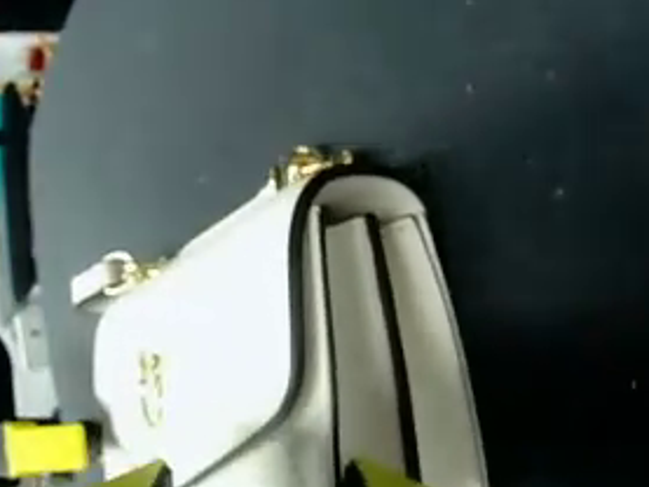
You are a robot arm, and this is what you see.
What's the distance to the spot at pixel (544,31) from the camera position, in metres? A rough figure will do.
0.11 metres

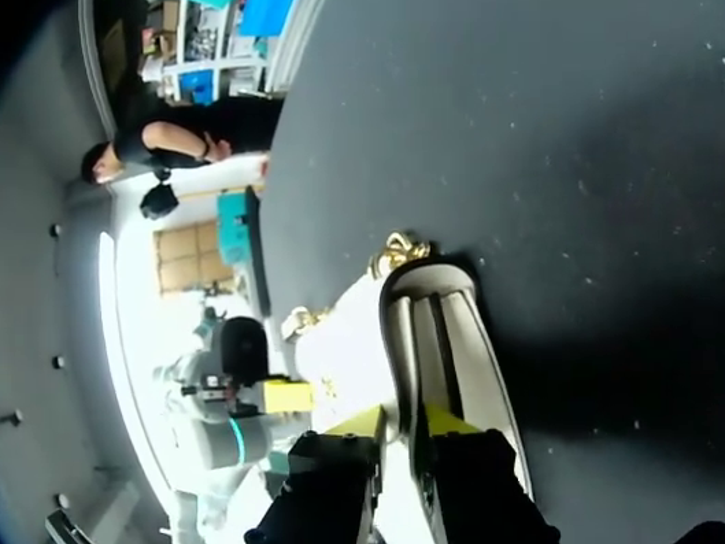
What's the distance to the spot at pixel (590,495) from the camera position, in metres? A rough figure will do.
0.06 metres

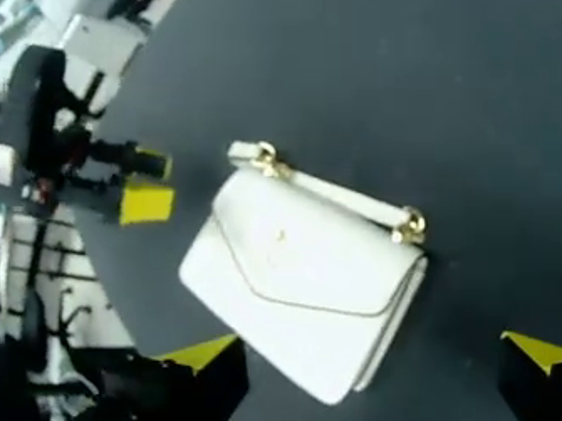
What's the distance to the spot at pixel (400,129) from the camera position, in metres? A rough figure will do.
0.31 metres

